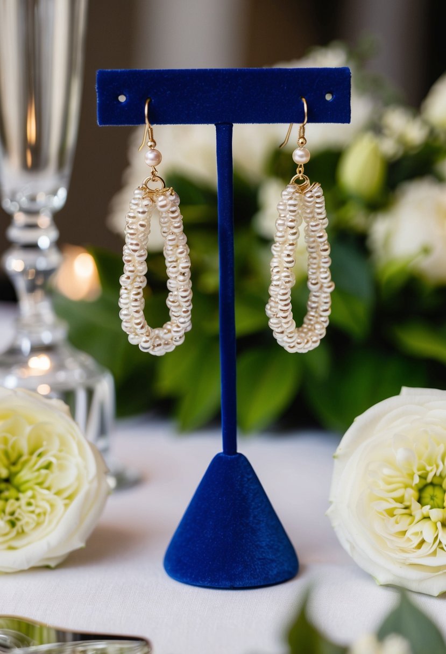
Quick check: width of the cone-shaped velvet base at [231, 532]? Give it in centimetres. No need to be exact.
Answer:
approx. 4cm
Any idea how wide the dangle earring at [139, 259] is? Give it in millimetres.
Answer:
approx. 18mm
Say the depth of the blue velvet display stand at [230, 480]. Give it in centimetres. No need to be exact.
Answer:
approx. 34cm
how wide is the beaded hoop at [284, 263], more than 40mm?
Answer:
no
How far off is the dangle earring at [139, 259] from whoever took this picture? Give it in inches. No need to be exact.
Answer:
approx. 13in
